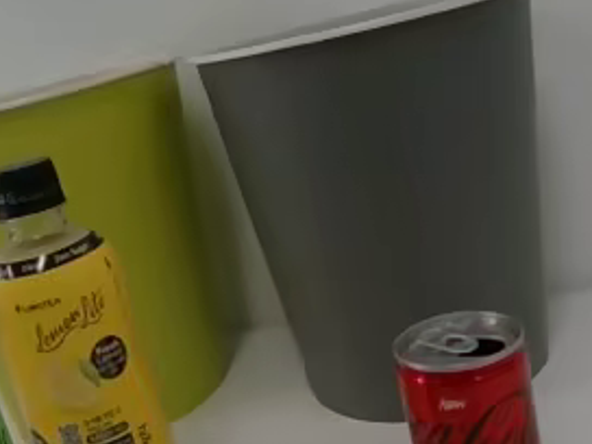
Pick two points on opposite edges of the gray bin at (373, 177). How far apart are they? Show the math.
Physical size ≈ 16.3 cm
Edges: (264, 246), (536, 176)
Size in pixels = √((536 - 264)² + (246 - 176)²) = 281 px
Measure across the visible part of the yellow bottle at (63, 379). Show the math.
Physical size ≈ 5.7 cm
Edges: (19, 394), (138, 354)
Size in pixels = √((138 - 19)² + (394 - 354)²) = 126 px
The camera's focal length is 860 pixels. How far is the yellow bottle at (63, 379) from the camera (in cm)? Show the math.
Distance from the camera = focal length × physical size / size in pixels = 860 × 5.7 / 126 = 38.9 cm
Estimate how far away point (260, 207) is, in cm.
50.2
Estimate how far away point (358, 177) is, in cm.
45.1
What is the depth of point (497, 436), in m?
0.334
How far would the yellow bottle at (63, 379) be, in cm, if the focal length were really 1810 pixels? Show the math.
Distance from the camera = focal length × physical size / size in pixels = 1810 × 5.7 / 126 = 81.9 cm
